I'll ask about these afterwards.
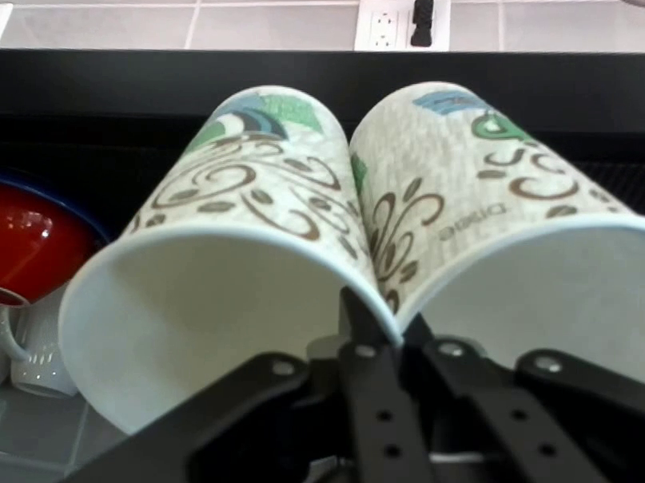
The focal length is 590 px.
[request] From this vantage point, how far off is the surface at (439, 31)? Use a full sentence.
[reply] From the lens, the surface at (439, 31) is about 758 mm away.
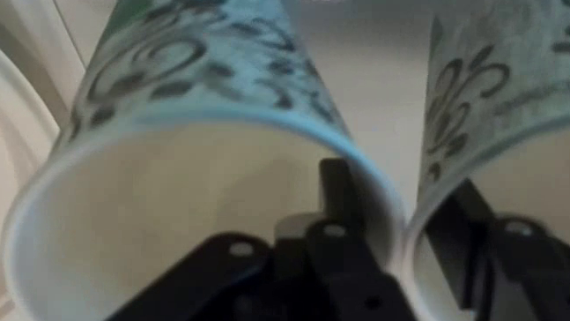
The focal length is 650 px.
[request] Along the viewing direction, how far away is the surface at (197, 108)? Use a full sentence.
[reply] The range from the camera to the surface at (197, 108) is 123 mm.
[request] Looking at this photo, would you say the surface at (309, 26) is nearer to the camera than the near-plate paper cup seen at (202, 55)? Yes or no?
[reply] No
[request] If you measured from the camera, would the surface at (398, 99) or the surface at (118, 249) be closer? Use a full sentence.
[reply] Between the surface at (118, 249) and the surface at (398, 99), the nearer to the camera turns out to be the surface at (118, 249).
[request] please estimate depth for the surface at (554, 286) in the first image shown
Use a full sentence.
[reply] Looking through the camera, the surface at (554, 286) in the first image shown is about 186 mm away.
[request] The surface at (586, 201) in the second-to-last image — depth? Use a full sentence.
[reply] Along the camera's viewing axis, the surface at (586, 201) in the second-to-last image is 144 mm out.
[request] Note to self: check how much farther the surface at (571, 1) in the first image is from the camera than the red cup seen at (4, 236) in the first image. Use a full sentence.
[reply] The range offset of the surface at (571, 1) in the first image beyond the red cup seen at (4, 236) in the first image is 420 mm.
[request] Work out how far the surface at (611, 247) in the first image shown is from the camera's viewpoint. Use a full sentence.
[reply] The scene depth at the surface at (611, 247) in the first image shown is 168 mm.
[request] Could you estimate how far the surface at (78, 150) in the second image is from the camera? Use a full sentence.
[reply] The range from the camera to the surface at (78, 150) in the second image is 128 mm.
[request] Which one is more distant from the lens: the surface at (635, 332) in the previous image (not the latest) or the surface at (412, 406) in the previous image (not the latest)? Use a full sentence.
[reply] Of the surface at (635, 332) in the previous image (not the latest) and the surface at (412, 406) in the previous image (not the latest), the more remote from the camera is the surface at (635, 332) in the previous image (not the latest).
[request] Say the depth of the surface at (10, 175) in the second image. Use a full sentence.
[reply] Along the camera's viewing axis, the surface at (10, 175) in the second image is 264 mm out.
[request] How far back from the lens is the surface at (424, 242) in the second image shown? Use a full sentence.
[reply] The surface at (424, 242) in the second image shown lies at roughly 158 mm from the camera.
